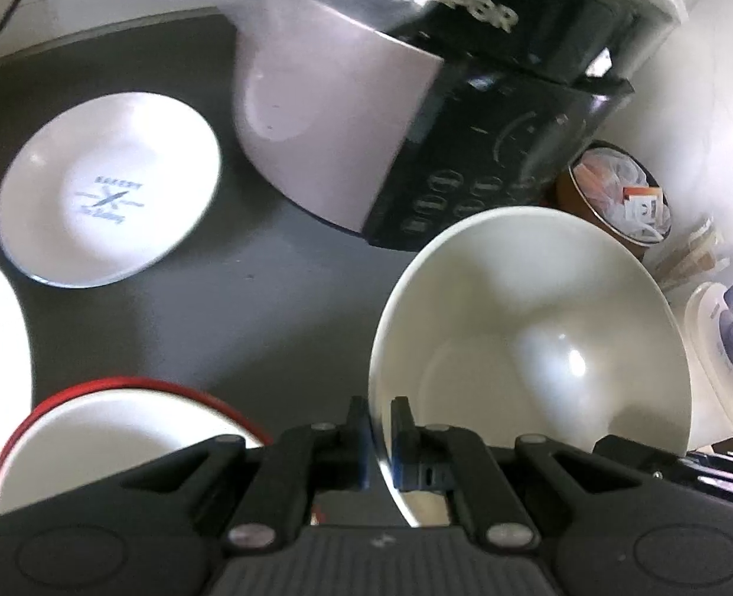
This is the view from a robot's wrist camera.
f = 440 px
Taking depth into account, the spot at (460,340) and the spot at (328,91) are 14 cm apart.
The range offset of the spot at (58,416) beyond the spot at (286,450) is 7 cm.
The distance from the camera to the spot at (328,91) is 21 cm.
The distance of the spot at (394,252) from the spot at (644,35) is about 23 cm.
